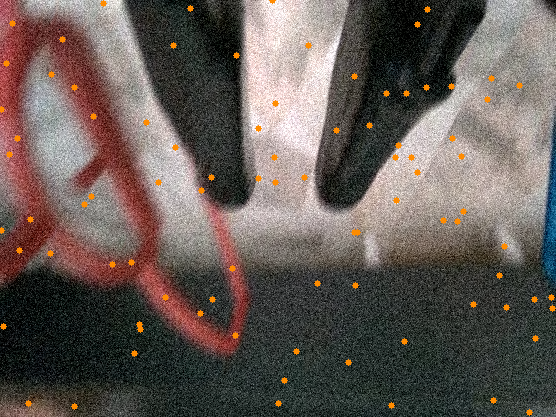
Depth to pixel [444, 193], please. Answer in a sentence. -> It's 0.999 metres away.
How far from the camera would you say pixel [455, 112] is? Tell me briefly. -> Roughly 0.813 metres.
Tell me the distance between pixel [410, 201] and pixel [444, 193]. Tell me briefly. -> Just about 0.095 metres.
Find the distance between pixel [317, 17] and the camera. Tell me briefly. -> Approximately 0.691 metres.
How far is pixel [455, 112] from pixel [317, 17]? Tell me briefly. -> roughly 0.390 metres
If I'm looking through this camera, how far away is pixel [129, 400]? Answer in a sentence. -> It's 0.818 metres away.
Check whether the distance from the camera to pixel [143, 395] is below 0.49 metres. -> no
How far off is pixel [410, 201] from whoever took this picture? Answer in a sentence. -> I'd say 1.021 metres.
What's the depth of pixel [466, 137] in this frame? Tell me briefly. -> Depth: 0.865 metres.
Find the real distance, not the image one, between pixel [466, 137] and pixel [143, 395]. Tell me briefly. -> About 0.996 metres.
